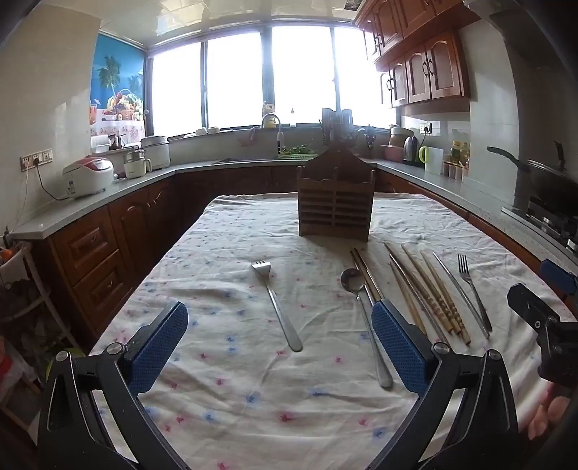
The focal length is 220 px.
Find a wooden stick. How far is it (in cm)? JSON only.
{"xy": [416, 283], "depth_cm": 27.7}
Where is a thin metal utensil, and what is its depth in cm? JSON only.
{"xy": [262, 266], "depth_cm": 32.4}
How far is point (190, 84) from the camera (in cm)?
178.0
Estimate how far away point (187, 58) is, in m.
1.64
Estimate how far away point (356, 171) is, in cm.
41.9
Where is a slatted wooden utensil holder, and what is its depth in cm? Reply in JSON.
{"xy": [336, 185], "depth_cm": 38.7}
